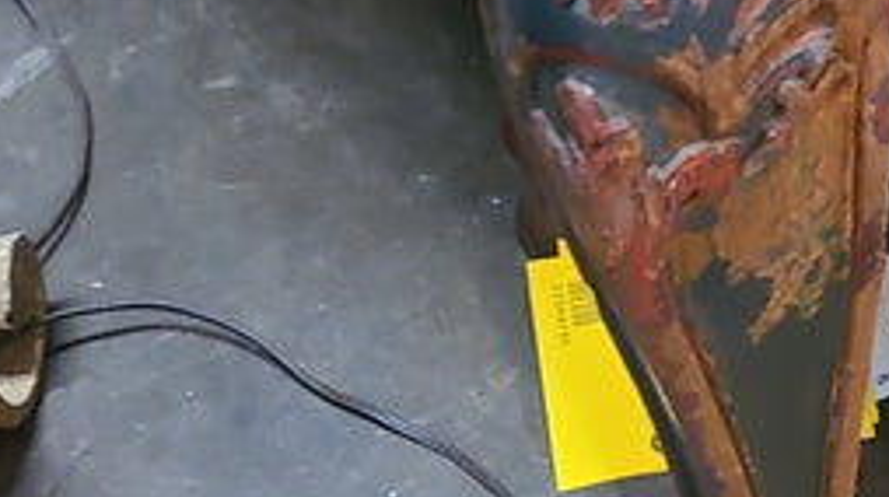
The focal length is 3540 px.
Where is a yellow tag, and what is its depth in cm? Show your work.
Position in the image: (593, 383)
Edges: (530, 260), (645, 470)
Span in the image = √((645 − 530)² + (470 − 260)²) = 239 px
Real span ≈ 8.7 cm
Depth = focal length × real span / span in the image = 3540 × 8.7 / 239 = 128.9 cm
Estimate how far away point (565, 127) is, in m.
0.886
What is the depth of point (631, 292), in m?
0.911
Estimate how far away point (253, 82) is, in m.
1.398
